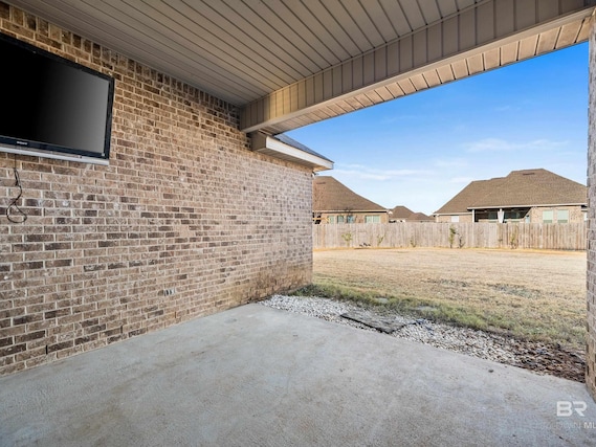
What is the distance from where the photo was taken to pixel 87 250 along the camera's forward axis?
2.56 metres

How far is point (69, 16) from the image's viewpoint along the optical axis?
7.31 ft

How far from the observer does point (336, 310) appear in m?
4.03

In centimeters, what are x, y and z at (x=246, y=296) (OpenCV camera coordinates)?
(-86, 122, 434)

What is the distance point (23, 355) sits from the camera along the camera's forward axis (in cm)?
217

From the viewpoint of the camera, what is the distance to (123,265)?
9.25 feet

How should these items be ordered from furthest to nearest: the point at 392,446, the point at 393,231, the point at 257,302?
the point at 393,231, the point at 257,302, the point at 392,446

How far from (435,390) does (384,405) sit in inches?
18.0

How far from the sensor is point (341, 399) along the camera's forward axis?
1853mm

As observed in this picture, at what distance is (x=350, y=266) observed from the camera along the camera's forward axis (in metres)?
8.75

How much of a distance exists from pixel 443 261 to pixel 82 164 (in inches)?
417

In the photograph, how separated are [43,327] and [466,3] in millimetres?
4515

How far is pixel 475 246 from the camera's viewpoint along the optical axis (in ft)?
48.1

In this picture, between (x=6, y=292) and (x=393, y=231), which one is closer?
(x=6, y=292)

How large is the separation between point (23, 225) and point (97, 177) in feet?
2.41

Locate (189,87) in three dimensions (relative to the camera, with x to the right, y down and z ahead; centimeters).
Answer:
(-147, -183, 349)

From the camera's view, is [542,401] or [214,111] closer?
[542,401]

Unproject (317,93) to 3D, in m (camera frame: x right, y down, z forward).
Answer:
(0.24, -1.59, 3.21)

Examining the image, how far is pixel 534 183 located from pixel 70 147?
23.0 metres

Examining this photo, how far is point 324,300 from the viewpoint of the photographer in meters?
4.58

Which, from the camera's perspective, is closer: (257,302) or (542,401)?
(542,401)

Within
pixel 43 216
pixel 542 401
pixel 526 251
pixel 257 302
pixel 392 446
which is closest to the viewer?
pixel 392 446

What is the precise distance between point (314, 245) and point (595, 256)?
1382 centimetres
